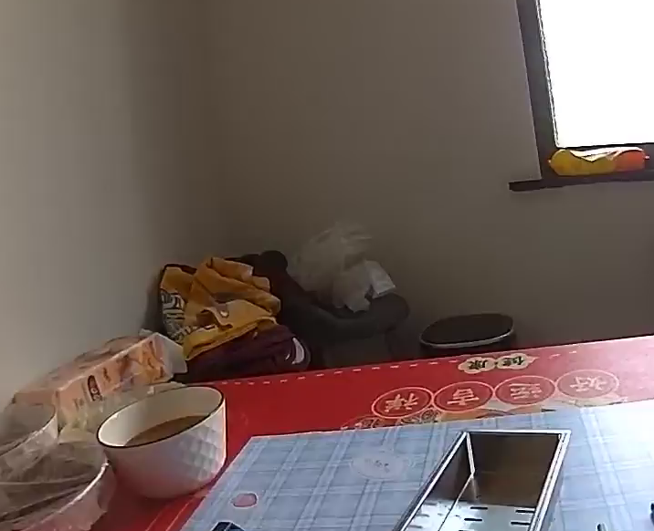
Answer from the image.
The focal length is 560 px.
Is the gap between the camera and point (258, 28) smaller than 0.6 meters? no
Report the depth value at point (575, 7). 1.38 meters
Between point (561, 51) and point (213, 11), what's the distance? 1.00 meters
What depth does the camera see point (300, 191) at? 1.53 meters
Can you tell how far point (213, 11) is from the camera? 1.53 meters
camera to point (561, 51) distance pls 1.41 meters
Less than 0.8 meters from the camera: is that where point (417, 195) is? no
